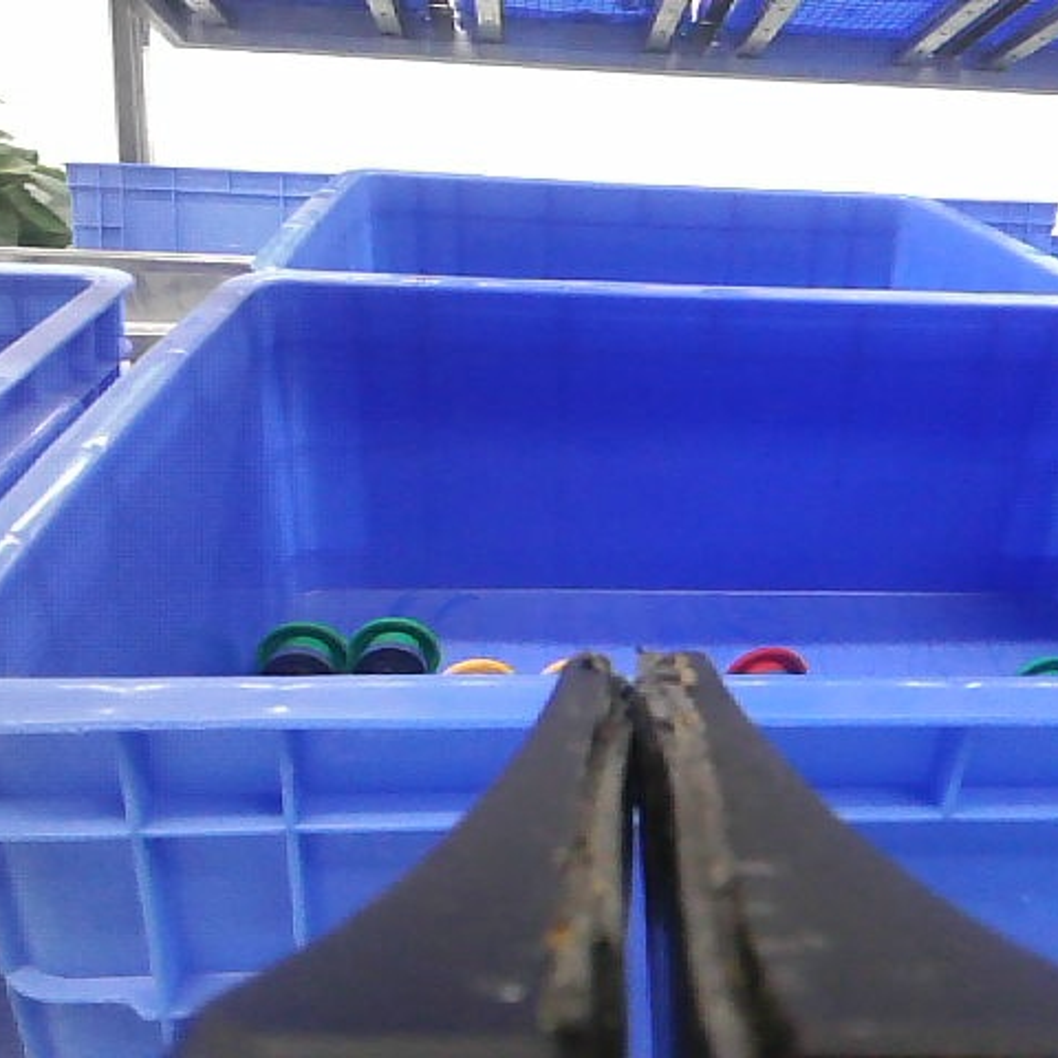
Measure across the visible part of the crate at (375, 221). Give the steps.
Physical size ~ 42.5 cm
Edge pixels: (291, 219), (1022, 246)
Size in the image = sqrt((1022 - 291)**2 + (246 - 219)**2) = 731 px
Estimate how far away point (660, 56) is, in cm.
178.6
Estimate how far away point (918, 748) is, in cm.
22.2
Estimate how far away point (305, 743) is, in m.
0.206
